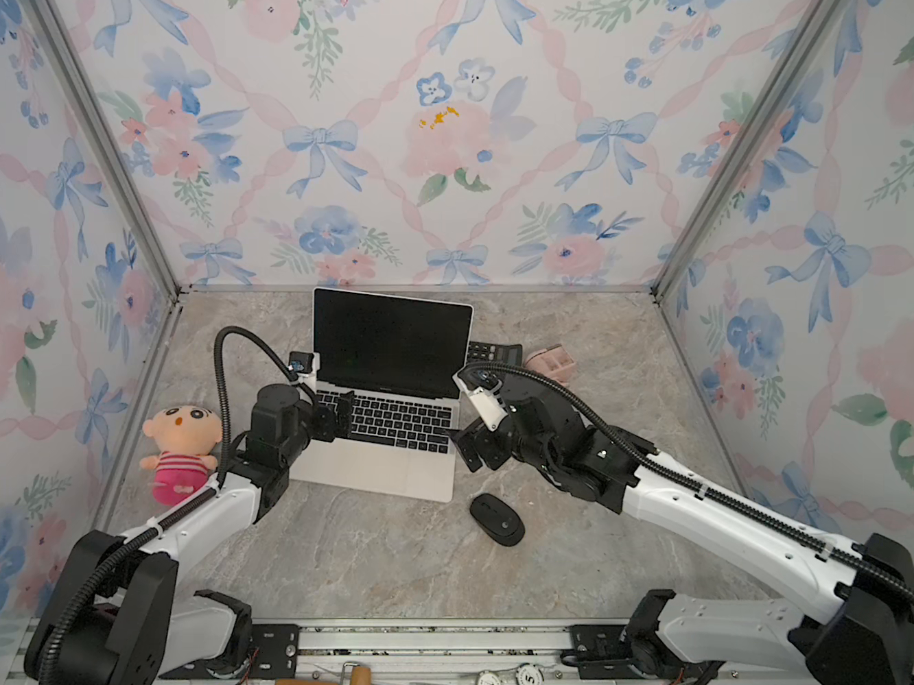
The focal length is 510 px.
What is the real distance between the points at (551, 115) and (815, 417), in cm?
67.1
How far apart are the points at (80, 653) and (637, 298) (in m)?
1.219
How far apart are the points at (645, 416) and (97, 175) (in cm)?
115.5
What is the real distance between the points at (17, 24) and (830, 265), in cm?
128.4
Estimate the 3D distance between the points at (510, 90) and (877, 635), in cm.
86.1
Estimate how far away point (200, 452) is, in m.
0.903
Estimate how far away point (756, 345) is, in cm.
95.5
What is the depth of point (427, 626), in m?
0.787
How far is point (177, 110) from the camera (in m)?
0.926
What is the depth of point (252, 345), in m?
0.716
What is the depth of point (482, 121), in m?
0.949
